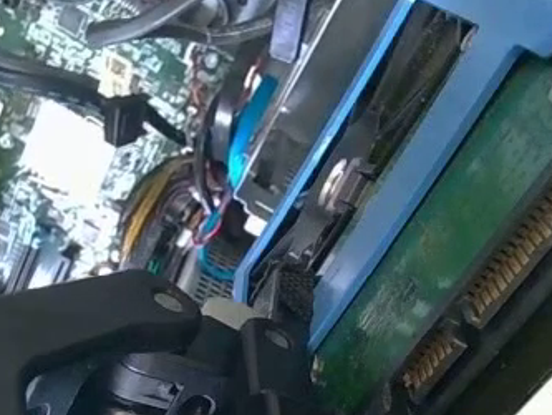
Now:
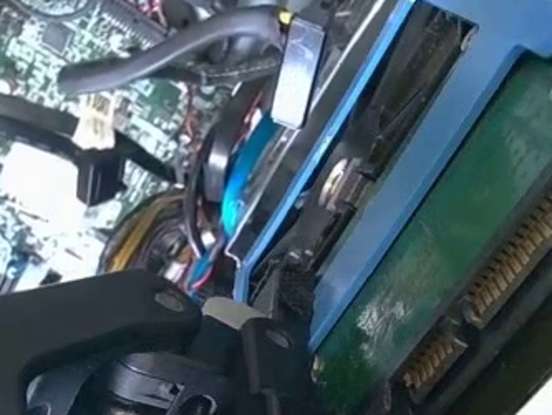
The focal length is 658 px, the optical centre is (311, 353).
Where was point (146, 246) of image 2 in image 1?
[159, 209]
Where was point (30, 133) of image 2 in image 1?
[61, 88]
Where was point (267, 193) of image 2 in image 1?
[269, 141]
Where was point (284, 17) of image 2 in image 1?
out of view
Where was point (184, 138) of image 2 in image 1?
[192, 109]
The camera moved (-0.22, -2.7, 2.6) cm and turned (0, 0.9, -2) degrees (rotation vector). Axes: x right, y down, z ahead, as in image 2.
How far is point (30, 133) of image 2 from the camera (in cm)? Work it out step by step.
Same point in image 1: (61, 88)
Lens distortion: small
Corrected for the turn = (61, 88) rotated by (0, -0.9, 2) degrees = (59, 78)
Shift in y = 78 - 133 = -55 px
Pixels from centre = 78 - 353 = -275 px
Depth = (focal length * move down - pixels from centre * move ahead) / shift = (658 * (-2.7) - (-275) * 2.6) / (-55) = (-1776.6 - (-715)) / (-55) = -1061.6 / (-55) = 19.3 cm
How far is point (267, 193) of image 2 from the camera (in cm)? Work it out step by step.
Same point in image 1: (269, 141)
Lens distortion: small
Corrected for the turn = (269, 141) rotated by (0, -0.9, 2) degrees = (266, 139)
Shift in y = 139 - 193 = -54 px
Pixels from centre = 139 - 353 = -214 px
Depth = (focal length * move down - pixels from centre * move ahead) / shift = (658 * (-2.7) - (-214) * 2.6) / (-54) = (-1776.6 - (-556.4)) / (-54) = -1220.2 / (-54) = 22.6 cm
